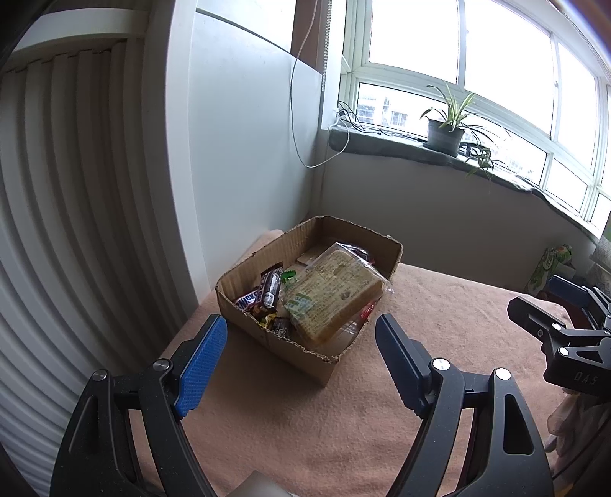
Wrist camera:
**Question:** Camera-to-surface at x=379, y=129 range?
[A] 123.2 cm [B] 61.8 cm [C] 245.6 cm [D] 489.6 cm
**Answer:** A

**Question:** Would you say the shallow cardboard box @ x=244, y=269 or the peach cloth @ x=357, y=421 is farther from the camera?
[A] the shallow cardboard box [B] the peach cloth
**Answer:** A

**Question:** Tell me if the surface at x=367, y=387 is nearer to the camera than 55 cm.
[A] No [B] Yes
**Answer:** B

**Question:** From the camera's point of view, which is nearer: the surface at x=280, y=207 or the surface at x=286, y=314?
[A] the surface at x=280, y=207 [B] the surface at x=286, y=314
**Answer:** B

**Question:** Say the depth of the potted plant @ x=445, y=131.
[A] 189.0 cm [B] 321.6 cm [C] 111.0 cm [D] 65.2 cm
**Answer:** D

**Question:** Say which is more distant from the camera: the surface at x=364, y=162 or the surface at x=138, y=158.
[A] the surface at x=364, y=162 [B] the surface at x=138, y=158
**Answer:** A

